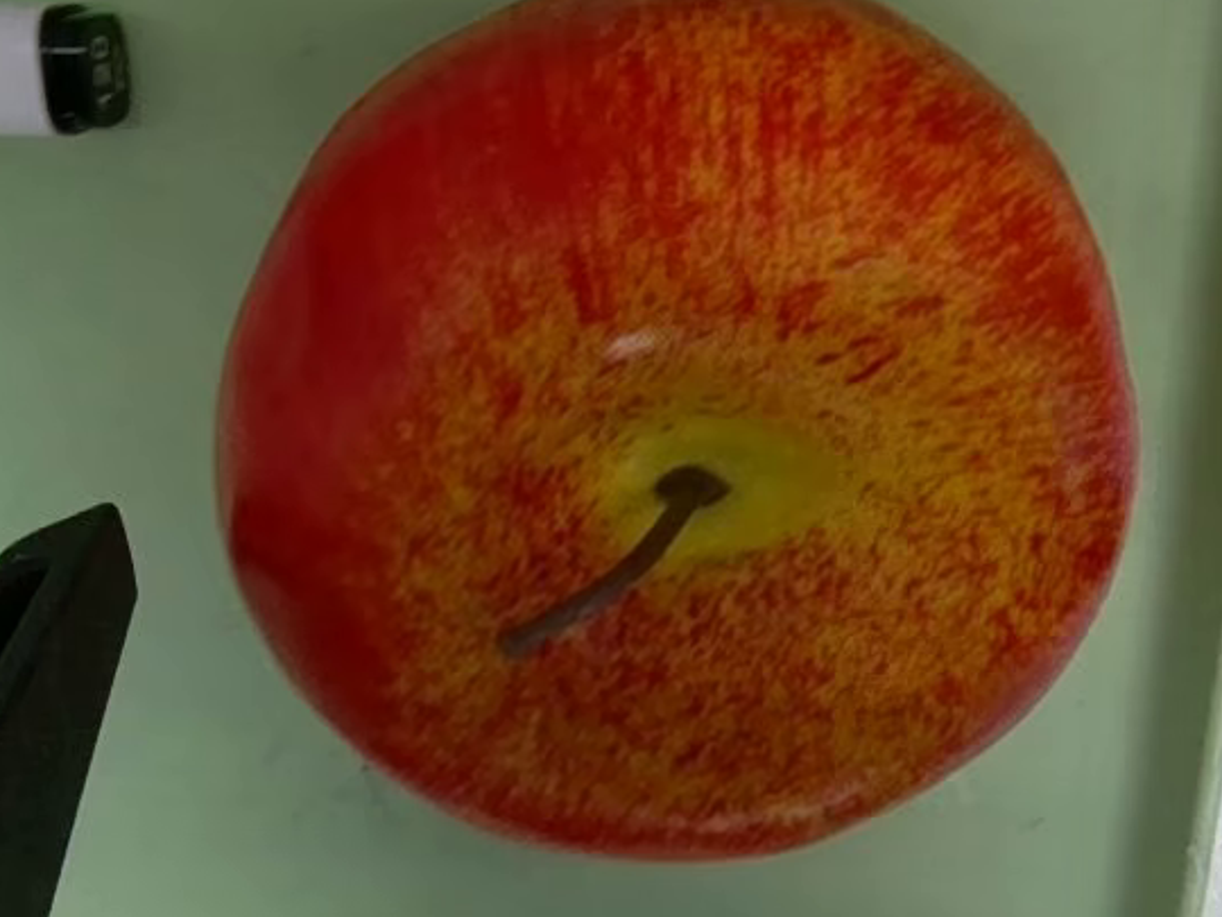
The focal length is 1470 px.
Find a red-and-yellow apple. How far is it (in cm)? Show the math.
Location: (673, 404)
Endpoints: (261, 626), (1083, 215)
Size in pixels = sqrt((1083 - 261)^2 + (626 - 215)^2) = 919 px
Actual size: about 7.2 cm
Distance from the camera = focal length * actual size / size in pixels = 1470 * 7.2 / 919 = 11.5 cm
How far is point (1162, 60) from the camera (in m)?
0.157
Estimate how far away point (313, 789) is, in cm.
20.5
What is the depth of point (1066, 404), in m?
0.109
